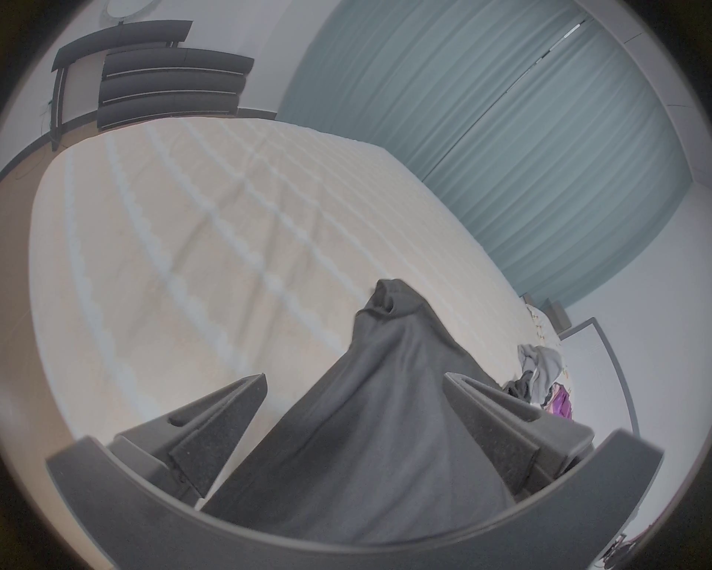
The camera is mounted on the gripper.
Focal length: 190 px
<question>Depth order question: does the spot at pixel <307, 291> come after the spot at pixel <477, 301> going away from the camera?</question>
<answer>no</answer>
<question>closer one? the spot at pixel <372, 180> / the spot at pixel <378, 351></question>
<answer>spot at pixel <378, 351></answer>
<question>How much distance separates the camera from the spot at pixel <279, 391>? [centimetres]</question>
<answer>13.7</answer>
<question>The spot at pixel <378, 351> and the spot at pixel <372, 180>: distance? [centimetres]</question>
<answer>50.5</answer>
<question>Figure out whether the spot at pixel <186, 262> or the spot at pixel <499, 196> is nearer the camera.</question>
<answer>spot at pixel <186, 262></answer>
